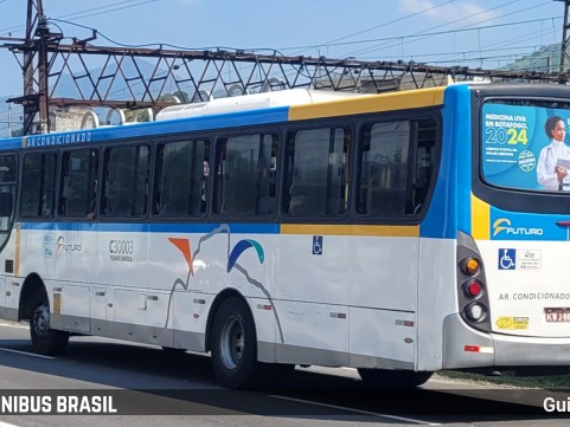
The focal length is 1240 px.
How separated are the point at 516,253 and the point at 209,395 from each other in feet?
13.8

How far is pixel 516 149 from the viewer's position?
11753 millimetres

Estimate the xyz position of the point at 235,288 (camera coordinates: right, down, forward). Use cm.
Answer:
(-58, 87, 1453)

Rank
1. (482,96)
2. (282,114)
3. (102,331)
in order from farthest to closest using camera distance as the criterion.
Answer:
(102,331) → (282,114) → (482,96)

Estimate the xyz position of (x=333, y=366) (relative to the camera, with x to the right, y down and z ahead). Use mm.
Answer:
(506, 1592, 12944)

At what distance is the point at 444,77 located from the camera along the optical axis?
187 feet

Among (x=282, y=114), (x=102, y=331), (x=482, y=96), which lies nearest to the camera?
(x=482, y=96)

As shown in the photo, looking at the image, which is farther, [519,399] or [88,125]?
[88,125]

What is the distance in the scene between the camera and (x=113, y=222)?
17.1 m

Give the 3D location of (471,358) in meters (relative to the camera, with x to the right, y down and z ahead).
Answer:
(1.70, 1.33, 11.34)

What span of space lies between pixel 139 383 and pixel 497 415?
487 cm

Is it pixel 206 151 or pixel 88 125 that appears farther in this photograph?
pixel 88 125

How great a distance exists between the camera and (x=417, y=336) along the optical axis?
11668 millimetres

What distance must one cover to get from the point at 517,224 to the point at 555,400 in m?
3.15

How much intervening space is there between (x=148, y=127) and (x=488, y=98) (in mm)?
6128

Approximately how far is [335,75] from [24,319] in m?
39.9

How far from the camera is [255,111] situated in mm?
14506

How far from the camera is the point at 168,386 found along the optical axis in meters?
15.0

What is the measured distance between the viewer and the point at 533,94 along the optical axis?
39.0ft

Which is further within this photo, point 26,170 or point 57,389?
point 26,170

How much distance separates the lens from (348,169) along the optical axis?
12.8 metres

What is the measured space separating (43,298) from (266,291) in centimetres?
607

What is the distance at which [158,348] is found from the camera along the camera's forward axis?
20732mm
